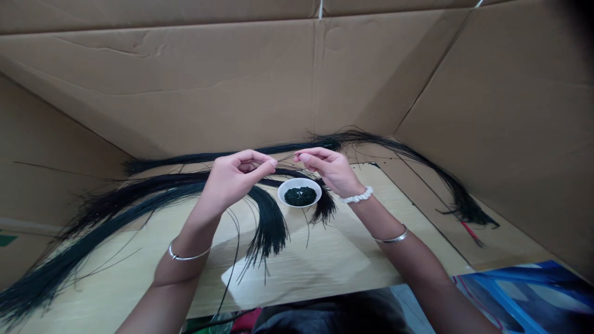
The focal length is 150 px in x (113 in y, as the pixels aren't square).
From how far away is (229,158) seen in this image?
7.34 inches

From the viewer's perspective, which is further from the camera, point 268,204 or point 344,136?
point 344,136

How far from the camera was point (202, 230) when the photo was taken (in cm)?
19.0

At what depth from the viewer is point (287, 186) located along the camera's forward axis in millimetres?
431

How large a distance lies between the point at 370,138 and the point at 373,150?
87 mm

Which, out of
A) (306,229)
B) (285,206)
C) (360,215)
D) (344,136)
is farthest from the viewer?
(344,136)

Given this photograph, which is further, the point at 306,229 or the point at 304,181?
the point at 304,181

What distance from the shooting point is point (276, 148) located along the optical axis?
0.62 metres

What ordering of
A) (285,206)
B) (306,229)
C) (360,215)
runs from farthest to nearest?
(285,206) → (306,229) → (360,215)

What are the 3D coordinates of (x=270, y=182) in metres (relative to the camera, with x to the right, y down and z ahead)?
(-0.082, 0.064, 0.485)

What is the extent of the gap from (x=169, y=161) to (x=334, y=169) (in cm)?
66.5

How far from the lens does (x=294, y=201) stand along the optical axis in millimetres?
407

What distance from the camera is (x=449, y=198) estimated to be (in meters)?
0.40

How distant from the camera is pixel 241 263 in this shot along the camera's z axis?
30.9 cm

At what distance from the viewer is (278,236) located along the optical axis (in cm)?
34.4

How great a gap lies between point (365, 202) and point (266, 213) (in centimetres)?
25.9

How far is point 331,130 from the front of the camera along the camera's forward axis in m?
0.58

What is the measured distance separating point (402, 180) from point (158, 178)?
807 mm

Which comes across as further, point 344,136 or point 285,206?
point 344,136

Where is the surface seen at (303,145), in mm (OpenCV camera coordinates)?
(33, -123, 607)

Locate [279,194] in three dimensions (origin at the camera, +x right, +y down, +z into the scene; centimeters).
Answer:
(-4.3, 9.4, 39.1)

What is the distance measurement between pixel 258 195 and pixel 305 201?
5.59 inches

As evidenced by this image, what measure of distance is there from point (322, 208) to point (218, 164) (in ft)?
1.03
